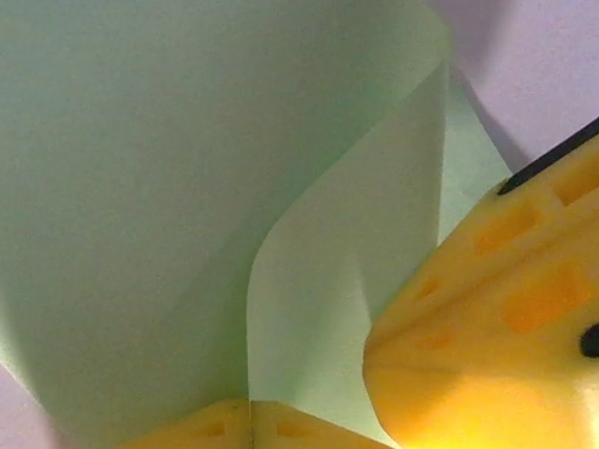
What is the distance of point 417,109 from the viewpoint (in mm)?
114

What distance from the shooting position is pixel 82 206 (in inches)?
3.22

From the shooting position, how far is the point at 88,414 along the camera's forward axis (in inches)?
3.23

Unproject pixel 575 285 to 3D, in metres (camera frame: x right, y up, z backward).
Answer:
(0.031, -0.007, -0.068)

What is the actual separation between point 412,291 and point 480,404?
27 millimetres

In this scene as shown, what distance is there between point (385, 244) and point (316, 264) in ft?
0.05

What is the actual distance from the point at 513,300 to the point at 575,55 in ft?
0.30

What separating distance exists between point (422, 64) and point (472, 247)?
0.04 meters

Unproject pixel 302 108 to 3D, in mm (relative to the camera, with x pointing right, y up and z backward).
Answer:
(0, 21, -101)

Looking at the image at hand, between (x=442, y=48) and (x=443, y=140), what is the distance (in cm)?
1.9

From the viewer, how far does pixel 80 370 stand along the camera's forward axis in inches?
3.21

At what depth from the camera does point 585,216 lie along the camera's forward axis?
74 mm

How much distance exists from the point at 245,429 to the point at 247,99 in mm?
53

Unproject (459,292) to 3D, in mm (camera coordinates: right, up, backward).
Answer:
(22, -9, -80)

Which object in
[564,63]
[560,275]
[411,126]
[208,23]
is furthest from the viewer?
[564,63]

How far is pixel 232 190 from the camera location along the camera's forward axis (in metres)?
0.09

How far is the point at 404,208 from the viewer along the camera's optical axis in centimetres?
11.3

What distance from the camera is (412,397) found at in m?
0.08

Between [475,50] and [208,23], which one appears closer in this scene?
[208,23]

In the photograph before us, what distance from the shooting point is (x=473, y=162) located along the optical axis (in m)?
0.12

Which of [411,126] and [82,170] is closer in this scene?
[82,170]

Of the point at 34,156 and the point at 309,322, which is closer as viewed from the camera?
the point at 34,156

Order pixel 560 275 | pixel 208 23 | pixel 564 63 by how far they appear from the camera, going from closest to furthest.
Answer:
pixel 560 275
pixel 208 23
pixel 564 63
